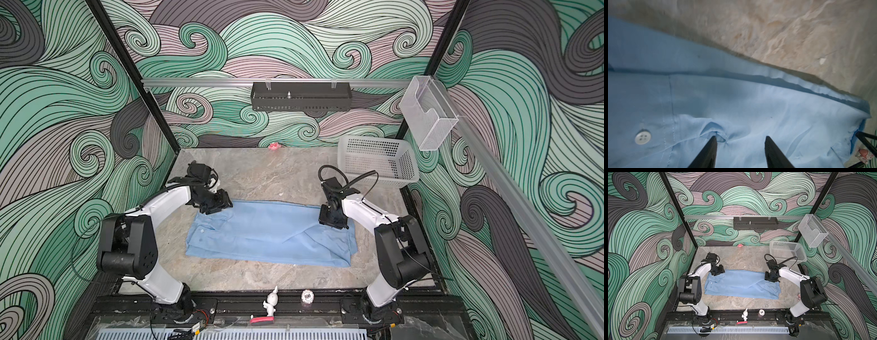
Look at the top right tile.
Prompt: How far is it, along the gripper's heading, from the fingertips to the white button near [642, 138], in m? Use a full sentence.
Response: Along the gripper's pointing direction, the white button near [642, 138] lies ahead of the fingertips by 0.012 metres.

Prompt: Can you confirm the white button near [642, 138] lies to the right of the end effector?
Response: No.

